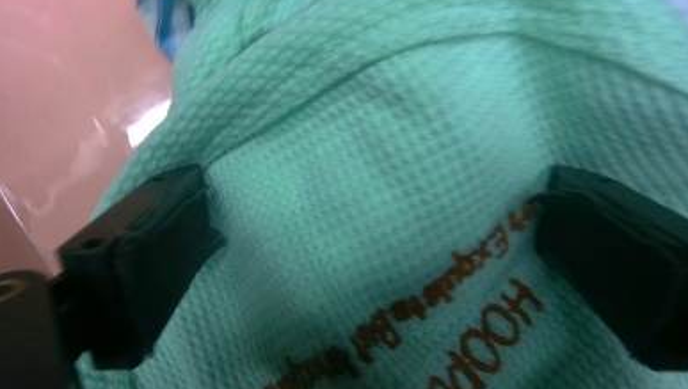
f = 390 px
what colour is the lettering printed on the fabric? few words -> brown
Camera distance of the green cloth at (386, 155)? -> 72mm
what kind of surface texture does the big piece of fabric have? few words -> small dimpled waffle-like grid
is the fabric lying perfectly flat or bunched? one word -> bunched
